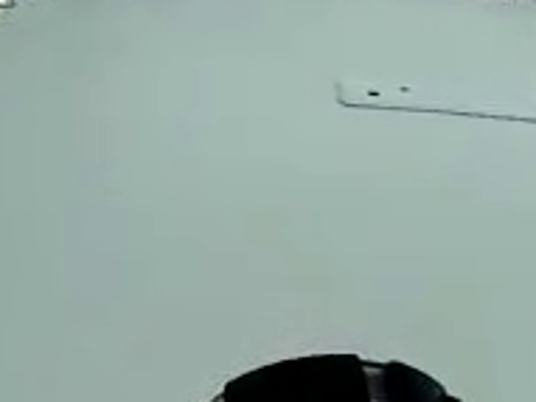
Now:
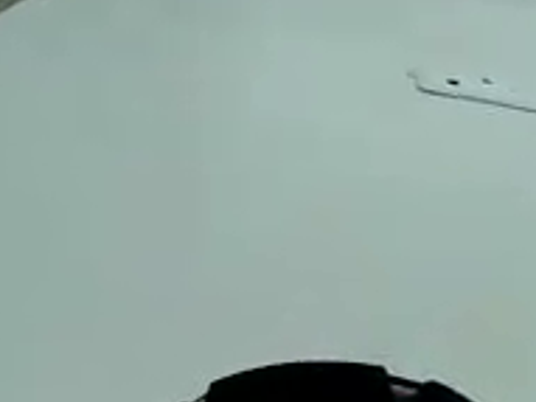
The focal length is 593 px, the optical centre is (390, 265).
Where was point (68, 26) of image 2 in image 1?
[4, 71]
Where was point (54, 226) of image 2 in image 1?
[30, 267]
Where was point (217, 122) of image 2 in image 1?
[161, 153]
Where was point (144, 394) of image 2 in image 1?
out of view
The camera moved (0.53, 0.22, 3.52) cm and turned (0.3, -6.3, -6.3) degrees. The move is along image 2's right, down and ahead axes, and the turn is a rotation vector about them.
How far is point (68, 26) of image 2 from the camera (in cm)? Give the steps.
Match in image 1: (4, 71)
Lens distortion: too large to triangulate
Depth ≈ 47.2 cm
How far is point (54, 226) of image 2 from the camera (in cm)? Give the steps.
Match in image 1: (30, 267)
Lens distortion: too large to triangulate
Depth ≈ 25.2 cm
